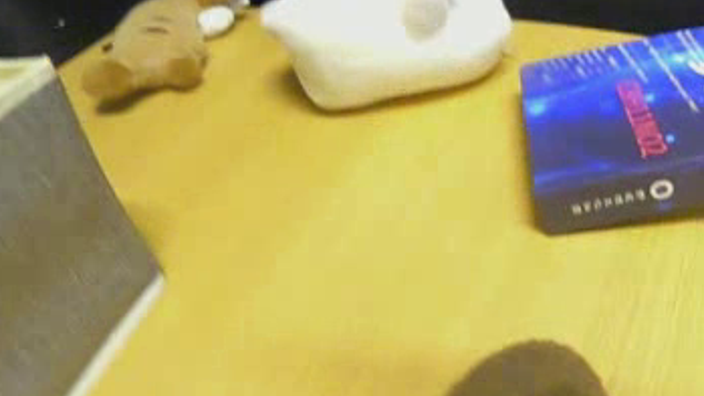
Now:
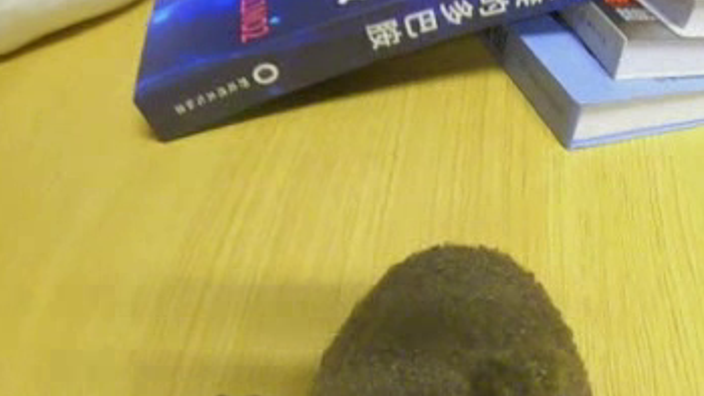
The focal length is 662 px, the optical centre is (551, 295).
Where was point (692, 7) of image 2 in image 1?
out of view
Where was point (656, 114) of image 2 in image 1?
out of view
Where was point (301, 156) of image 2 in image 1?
[686, 271]
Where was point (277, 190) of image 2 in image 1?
[668, 302]
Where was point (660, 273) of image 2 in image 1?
out of view
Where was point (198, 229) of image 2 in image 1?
[597, 328]
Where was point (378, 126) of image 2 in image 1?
out of view
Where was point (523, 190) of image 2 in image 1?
out of view
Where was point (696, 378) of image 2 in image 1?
out of view
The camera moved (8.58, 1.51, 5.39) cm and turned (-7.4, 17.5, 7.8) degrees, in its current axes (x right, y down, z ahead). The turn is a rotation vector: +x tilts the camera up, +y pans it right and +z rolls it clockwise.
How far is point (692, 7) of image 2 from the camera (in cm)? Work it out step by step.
Match in image 1: out of view, so can't triangulate
Estimated depth ≈ 31.0 cm
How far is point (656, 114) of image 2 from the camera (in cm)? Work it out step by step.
Match in image 1: out of view, so can't triangulate
Estimated depth ≈ 35.8 cm
